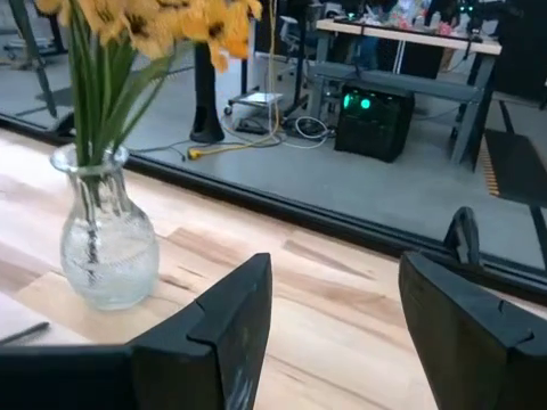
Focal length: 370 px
**Is the spot at (407, 215) or is the spot at (538, 32) the farther one from the camera?**
the spot at (538, 32)

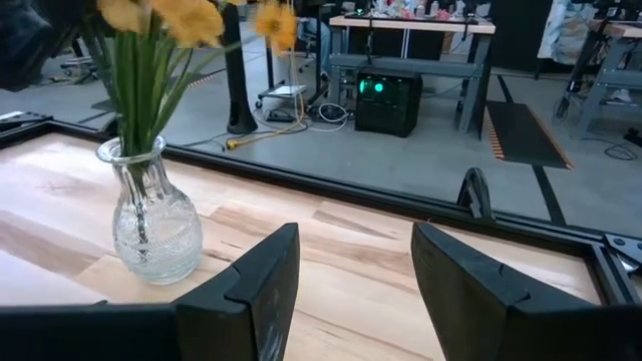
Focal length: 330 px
**Is the spot at (258, 136) or is the spot at (50, 169) the farther one from the camera?**
the spot at (258, 136)

